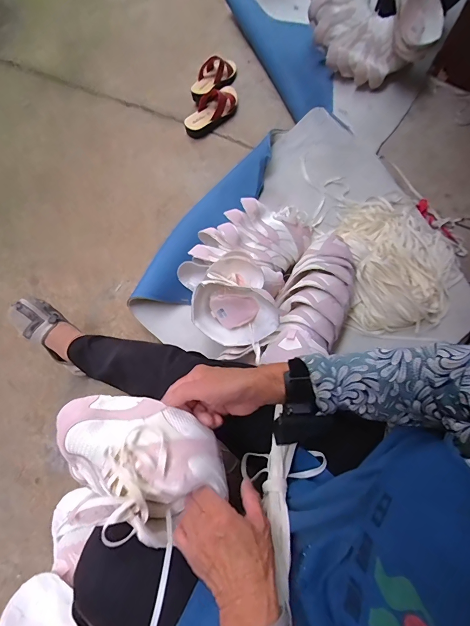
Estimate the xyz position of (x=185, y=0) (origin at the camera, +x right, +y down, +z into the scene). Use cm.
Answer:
(-19.3, -121.0, 129.9)

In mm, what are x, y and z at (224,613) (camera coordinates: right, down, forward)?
(-10, 278, 310)

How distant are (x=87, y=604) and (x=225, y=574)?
0.166 m

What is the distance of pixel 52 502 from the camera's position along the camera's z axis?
0.757 meters

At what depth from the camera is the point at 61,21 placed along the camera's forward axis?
1.321 metres

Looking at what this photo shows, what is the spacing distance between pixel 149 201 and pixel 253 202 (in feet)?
1.148

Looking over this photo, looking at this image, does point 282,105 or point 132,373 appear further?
point 282,105

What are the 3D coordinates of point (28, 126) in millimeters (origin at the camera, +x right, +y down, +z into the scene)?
(-706, -641, 1148)

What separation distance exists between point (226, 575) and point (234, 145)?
3.695 ft

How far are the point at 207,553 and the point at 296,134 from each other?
3.699ft

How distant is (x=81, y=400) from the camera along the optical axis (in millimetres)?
403

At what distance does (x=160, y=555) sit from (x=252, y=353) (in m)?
0.412

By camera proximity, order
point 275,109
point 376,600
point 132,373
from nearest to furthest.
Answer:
point 376,600
point 132,373
point 275,109

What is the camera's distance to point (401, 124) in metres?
1.195

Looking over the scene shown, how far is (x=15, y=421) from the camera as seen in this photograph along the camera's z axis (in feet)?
2.594

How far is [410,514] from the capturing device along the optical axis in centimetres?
27.3

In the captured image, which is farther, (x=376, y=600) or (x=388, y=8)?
(x=388, y=8)

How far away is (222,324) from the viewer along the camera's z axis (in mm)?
773

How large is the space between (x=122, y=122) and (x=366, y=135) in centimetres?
81.2

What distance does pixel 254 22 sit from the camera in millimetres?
1247

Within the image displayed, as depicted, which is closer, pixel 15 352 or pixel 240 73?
pixel 15 352

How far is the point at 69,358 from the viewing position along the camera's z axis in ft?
2.384

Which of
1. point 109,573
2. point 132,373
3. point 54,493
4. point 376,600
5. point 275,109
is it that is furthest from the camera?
point 275,109
